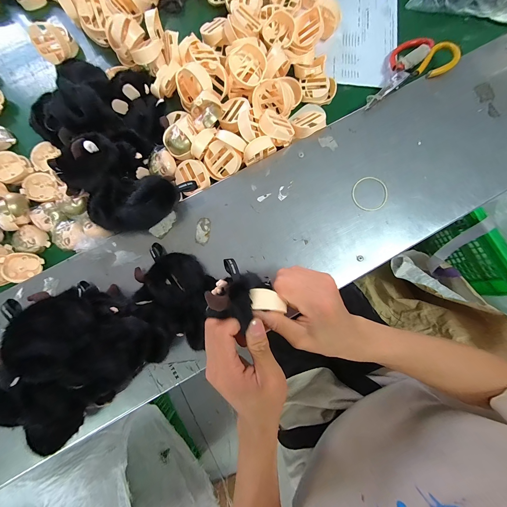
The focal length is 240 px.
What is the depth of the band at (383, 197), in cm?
37.9
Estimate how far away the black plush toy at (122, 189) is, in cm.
35.1
